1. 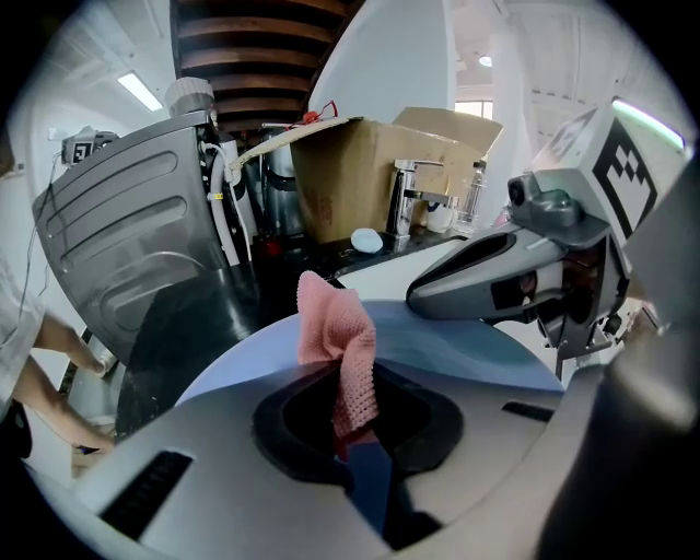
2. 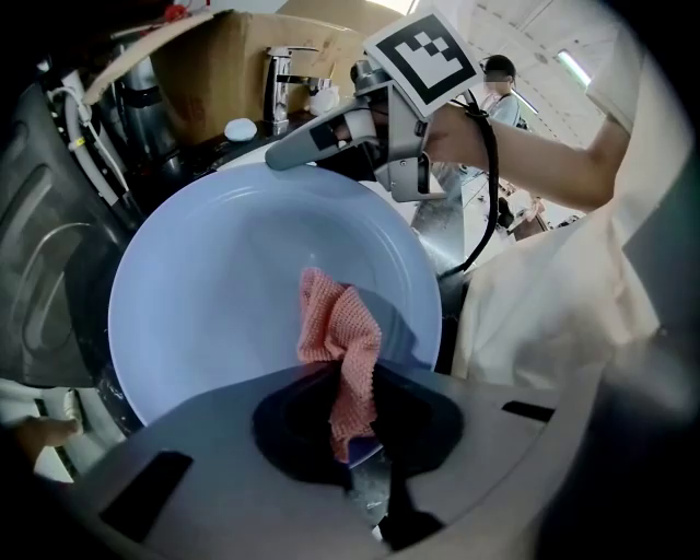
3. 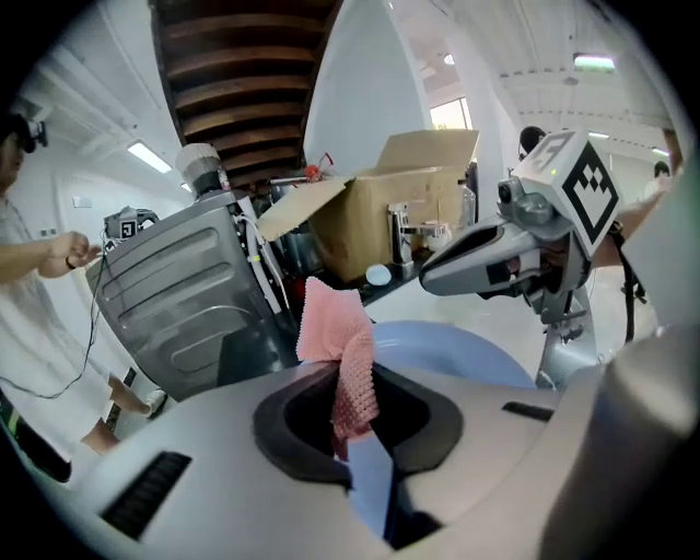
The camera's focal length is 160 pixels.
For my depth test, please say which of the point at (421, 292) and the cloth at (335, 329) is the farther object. the point at (421, 292)
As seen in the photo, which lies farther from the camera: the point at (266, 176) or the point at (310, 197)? the point at (266, 176)
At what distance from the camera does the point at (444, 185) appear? approximately 48.5 centimetres
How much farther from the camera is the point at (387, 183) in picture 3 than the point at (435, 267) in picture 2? 20.4 centimetres
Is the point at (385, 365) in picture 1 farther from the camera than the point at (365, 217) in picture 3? no
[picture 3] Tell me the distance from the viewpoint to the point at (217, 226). approximately 32.9 centimetres
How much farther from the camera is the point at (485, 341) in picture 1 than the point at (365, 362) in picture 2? 2.0 centimetres
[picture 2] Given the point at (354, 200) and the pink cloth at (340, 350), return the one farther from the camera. the point at (354, 200)
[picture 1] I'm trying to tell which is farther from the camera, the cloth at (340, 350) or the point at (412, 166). the point at (412, 166)
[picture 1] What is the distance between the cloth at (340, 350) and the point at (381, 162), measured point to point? approximately 35.8 centimetres
